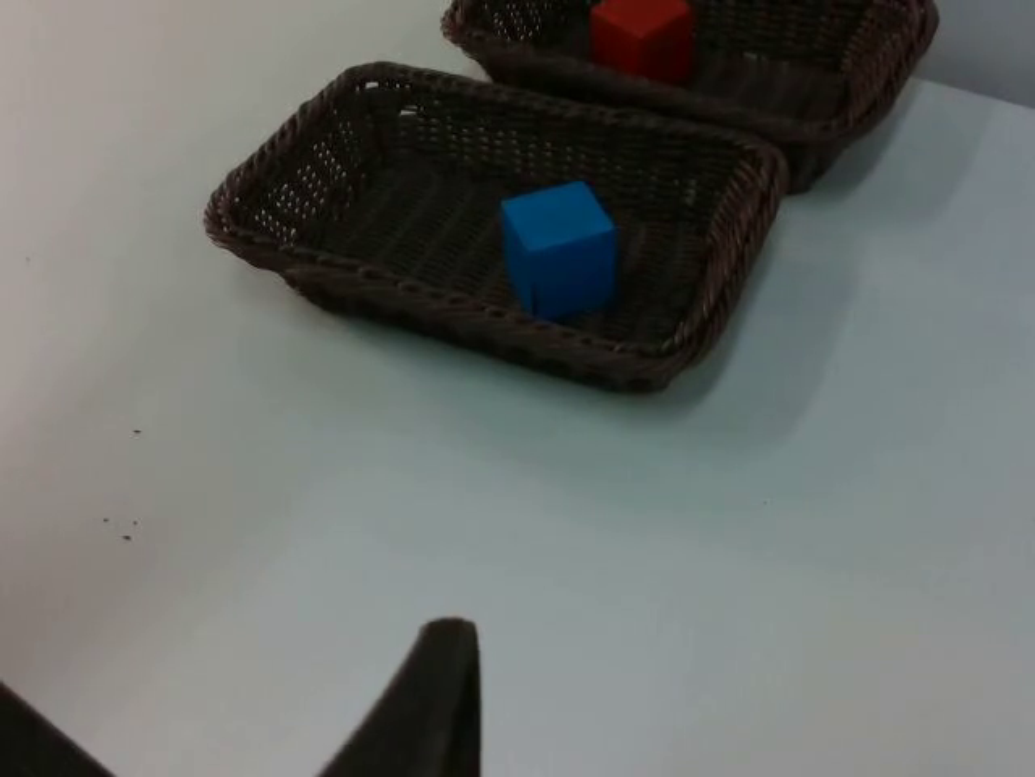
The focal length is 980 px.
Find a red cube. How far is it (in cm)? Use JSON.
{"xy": [641, 36], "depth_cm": 63.5}
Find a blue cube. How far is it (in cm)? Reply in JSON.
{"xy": [558, 233], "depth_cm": 51.3}
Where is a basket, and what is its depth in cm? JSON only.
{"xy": [367, 201], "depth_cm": 62.5}
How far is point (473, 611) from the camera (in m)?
0.443
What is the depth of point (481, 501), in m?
0.484
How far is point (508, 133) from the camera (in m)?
0.615
